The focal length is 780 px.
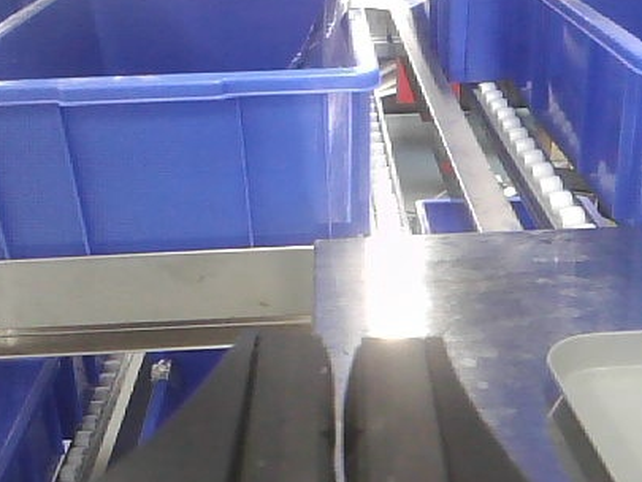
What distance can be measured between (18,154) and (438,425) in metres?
0.577

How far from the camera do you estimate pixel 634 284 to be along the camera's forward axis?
533 millimetres

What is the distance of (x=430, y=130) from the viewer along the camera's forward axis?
36.41 inches

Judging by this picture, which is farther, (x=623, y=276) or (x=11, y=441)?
(x=11, y=441)

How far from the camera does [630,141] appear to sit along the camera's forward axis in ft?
2.101

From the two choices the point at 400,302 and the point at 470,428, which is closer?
the point at 470,428

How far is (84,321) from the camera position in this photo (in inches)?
26.48

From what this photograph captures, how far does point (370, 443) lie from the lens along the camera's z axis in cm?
9.2

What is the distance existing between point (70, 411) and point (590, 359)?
102.9cm

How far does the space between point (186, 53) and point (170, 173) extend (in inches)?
17.32

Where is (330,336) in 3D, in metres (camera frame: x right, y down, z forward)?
(0.006, 0.059, 0.484)

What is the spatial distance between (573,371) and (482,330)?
0.072m

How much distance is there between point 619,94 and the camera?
0.658 metres

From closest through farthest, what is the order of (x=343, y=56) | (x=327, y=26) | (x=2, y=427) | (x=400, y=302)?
(x=400, y=302) < (x=343, y=56) < (x=327, y=26) < (x=2, y=427)

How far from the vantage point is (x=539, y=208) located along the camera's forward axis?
2.558ft

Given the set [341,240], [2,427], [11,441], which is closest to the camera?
[341,240]

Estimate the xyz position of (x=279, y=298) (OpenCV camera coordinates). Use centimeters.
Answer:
(-3.4, 4.8, 66.1)

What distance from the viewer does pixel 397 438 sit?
92 mm

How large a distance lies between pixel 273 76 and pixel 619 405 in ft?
1.073

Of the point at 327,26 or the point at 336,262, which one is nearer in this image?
the point at 336,262

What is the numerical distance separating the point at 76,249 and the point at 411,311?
302 mm

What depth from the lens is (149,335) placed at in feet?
2.225

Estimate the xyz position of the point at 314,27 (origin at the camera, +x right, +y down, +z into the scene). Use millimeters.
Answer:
(-7, -269, 981)
